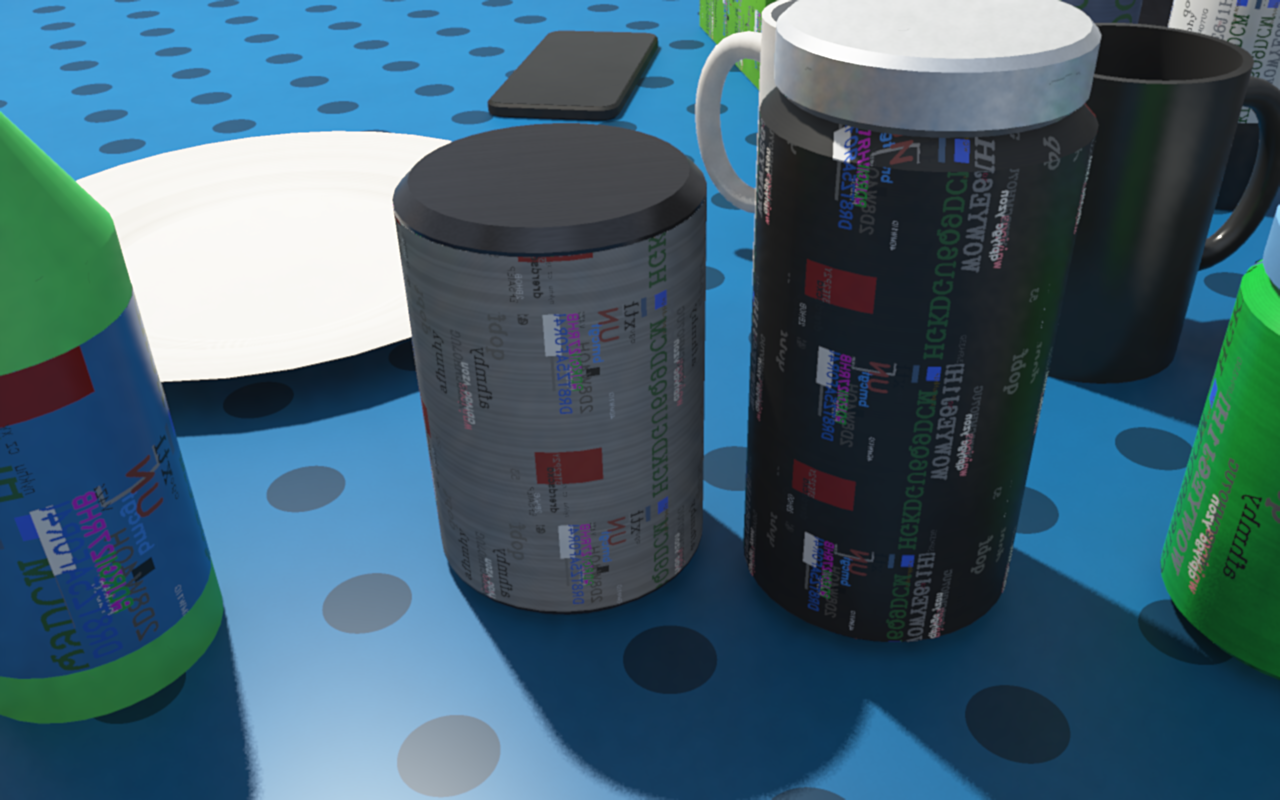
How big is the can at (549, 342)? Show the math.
Physical span: about 12.5 cm
Edge pixels: (549, 123), (549, 613)
Apparent span = 613 - 123 = 490 px
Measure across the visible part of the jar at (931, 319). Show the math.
Physical span: about 6.6 cm
Edge pixels: (752, 313), (1057, 324)
Apparent span = sqrt((1057 - 752)^2 + (324 - 313)^2) = 305 px
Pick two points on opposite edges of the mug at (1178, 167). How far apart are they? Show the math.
Physical span: about 11.5 cm
Edge pixels: (1151, 375), (1196, 32)
Apparent span = sqrt((1196 - 1151)^2 + (375 - 32)^2) = 346 px
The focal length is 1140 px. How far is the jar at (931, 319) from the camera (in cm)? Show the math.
Depth = focal length * physical span / apparent span = 1140 * 6.6 / 305 = 24.7 cm
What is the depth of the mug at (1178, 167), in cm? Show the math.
Depth = focal length * physical span / apparent span = 1140 * 11.5 / 346 = 37.9 cm
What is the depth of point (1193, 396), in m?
0.382
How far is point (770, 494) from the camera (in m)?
0.279
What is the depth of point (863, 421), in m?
0.248
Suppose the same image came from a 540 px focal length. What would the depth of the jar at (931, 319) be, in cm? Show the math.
Depth = focal length * physical span / apparent span = 540 * 6.6 / 305 = 11.7 cm
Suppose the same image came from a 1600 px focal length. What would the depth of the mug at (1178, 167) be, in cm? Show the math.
Depth = focal length * physical span / apparent span = 1600 * 11.5 / 346 = 53.2 cm
